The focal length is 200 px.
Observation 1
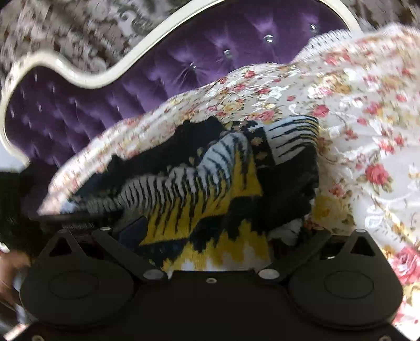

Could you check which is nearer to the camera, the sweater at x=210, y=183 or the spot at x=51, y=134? the sweater at x=210, y=183
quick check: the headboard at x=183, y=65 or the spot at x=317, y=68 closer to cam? the spot at x=317, y=68
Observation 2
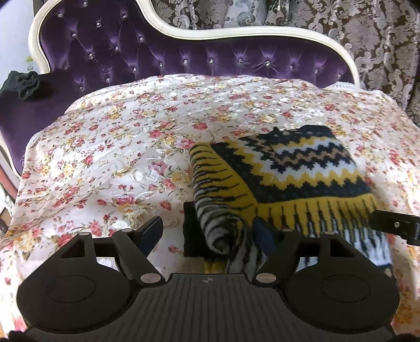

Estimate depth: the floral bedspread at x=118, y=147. about 32 centimeters
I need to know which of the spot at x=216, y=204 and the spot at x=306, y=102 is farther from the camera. the spot at x=306, y=102
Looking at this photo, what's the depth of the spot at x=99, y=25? about 44 centimeters
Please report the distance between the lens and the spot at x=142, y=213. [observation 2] about 20 centimeters
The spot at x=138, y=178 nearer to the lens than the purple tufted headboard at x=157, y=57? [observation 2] yes
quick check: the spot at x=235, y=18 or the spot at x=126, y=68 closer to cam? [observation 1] the spot at x=235, y=18
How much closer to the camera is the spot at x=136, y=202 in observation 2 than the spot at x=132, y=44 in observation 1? 20 centimeters
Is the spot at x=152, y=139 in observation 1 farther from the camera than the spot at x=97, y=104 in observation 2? no
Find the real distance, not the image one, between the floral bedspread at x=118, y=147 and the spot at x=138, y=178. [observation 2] about 11 centimeters
